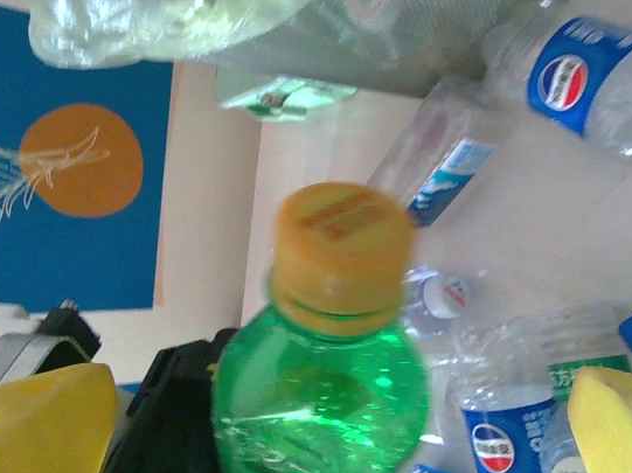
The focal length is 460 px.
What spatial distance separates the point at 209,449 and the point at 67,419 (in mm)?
136

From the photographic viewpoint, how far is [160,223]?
2.387 ft

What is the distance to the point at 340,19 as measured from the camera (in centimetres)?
25.0

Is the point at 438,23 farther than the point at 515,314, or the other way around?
the point at 515,314

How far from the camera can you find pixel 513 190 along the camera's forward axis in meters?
0.316

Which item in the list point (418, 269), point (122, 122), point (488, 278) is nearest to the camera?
point (488, 278)

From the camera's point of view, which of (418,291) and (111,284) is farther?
(111,284)

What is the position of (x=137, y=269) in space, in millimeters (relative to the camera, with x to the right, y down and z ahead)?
(-276, 50, 724)

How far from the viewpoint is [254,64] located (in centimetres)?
28.2

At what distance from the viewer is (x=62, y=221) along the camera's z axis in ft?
2.172

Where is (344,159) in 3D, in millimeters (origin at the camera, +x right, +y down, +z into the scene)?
(32, -86, 510)

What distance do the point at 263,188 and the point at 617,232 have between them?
519 mm

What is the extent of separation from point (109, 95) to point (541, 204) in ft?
1.977

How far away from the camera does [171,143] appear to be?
2.335ft

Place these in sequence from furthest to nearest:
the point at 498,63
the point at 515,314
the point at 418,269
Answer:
the point at 418,269 → the point at 515,314 → the point at 498,63

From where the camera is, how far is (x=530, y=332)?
257 mm

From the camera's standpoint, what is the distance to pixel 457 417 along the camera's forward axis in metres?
0.286

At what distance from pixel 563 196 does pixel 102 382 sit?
0.281 metres

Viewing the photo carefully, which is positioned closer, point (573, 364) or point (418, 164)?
point (573, 364)

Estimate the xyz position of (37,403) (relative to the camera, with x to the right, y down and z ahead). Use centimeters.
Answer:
(-4.5, 2.7, 7.6)

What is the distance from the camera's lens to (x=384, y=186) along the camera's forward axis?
0.356 meters
